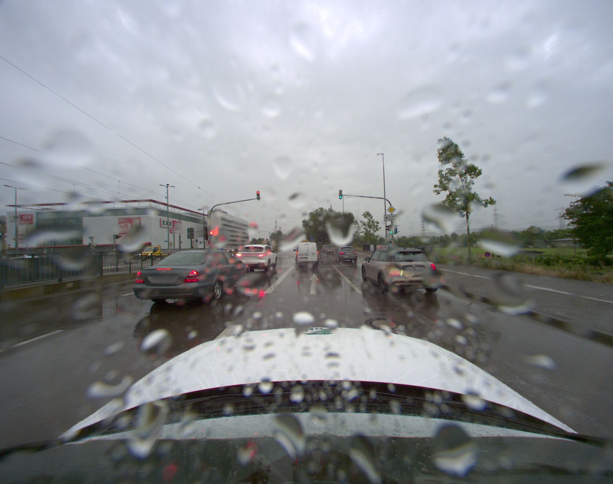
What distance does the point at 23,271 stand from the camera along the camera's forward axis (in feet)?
21.8

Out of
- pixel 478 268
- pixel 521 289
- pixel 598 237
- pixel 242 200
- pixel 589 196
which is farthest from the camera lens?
pixel 589 196

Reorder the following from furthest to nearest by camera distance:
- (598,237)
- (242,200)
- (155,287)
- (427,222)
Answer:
(598,237) → (242,200) → (427,222) → (155,287)

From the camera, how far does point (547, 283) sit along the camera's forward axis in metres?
6.98

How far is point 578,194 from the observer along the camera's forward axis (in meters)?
28.4

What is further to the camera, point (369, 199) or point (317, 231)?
point (317, 231)

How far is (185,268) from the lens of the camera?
5564 millimetres

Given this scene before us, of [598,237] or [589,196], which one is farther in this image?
[589,196]

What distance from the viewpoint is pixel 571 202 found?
2948 centimetres

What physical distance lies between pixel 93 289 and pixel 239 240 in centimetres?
615

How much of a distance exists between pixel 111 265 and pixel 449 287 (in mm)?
13123

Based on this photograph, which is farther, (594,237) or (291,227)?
(594,237)

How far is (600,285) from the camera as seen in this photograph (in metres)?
6.43

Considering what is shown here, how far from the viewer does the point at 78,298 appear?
23.3 ft

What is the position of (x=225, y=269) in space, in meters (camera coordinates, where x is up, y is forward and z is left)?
(-0.87, 7.00, 2.60)

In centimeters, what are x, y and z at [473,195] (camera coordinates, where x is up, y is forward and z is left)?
(263, 1353, -959)

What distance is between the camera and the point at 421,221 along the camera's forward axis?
20.5 metres

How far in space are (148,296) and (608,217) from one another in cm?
4189

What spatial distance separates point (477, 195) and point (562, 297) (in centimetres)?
965

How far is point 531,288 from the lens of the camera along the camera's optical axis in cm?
652

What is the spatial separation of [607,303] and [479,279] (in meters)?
3.53

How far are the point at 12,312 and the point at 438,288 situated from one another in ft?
37.6

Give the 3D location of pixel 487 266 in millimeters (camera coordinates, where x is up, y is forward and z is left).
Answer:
(-1288, 11401, -8770)
